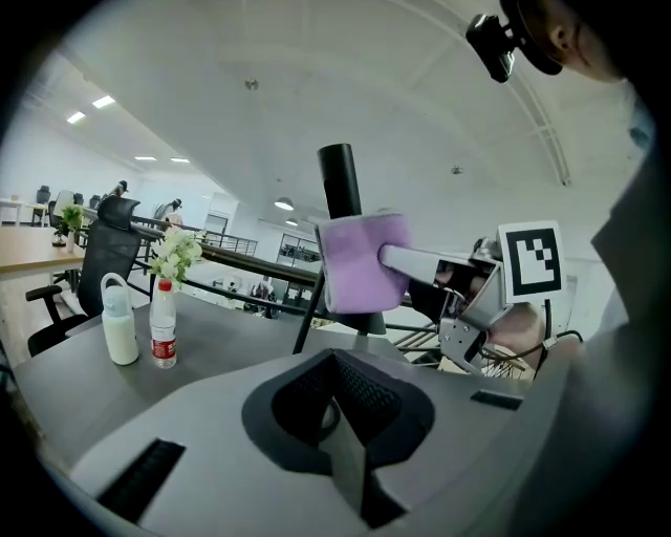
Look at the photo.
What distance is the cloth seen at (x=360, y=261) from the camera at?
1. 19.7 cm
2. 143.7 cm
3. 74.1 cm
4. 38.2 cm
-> 1
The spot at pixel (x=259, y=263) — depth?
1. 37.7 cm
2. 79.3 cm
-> 2
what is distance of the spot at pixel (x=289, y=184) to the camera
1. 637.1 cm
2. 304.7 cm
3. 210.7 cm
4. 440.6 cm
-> 4
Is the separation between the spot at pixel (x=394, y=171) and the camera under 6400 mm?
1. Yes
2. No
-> 1
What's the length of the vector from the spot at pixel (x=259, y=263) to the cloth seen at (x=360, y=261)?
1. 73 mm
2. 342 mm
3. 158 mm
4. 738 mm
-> 4
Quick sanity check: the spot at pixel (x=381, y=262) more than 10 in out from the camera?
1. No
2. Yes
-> 1
